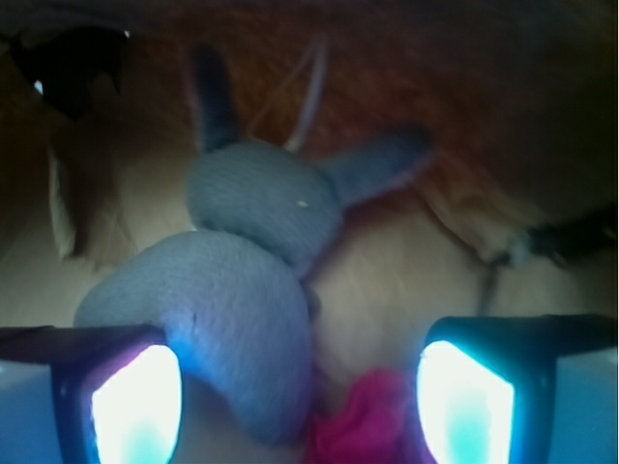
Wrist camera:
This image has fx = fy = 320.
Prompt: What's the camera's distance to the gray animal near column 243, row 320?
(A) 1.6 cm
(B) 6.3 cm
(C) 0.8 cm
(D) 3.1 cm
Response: (B)

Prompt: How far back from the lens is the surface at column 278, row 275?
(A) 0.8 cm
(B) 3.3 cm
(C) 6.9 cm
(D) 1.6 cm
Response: (C)

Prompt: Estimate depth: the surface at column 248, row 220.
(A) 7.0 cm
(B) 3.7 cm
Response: (A)

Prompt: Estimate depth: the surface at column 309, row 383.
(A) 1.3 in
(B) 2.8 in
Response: (B)

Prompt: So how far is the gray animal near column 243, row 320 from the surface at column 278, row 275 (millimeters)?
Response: 12 mm

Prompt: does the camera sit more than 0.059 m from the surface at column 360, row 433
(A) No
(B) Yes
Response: (B)

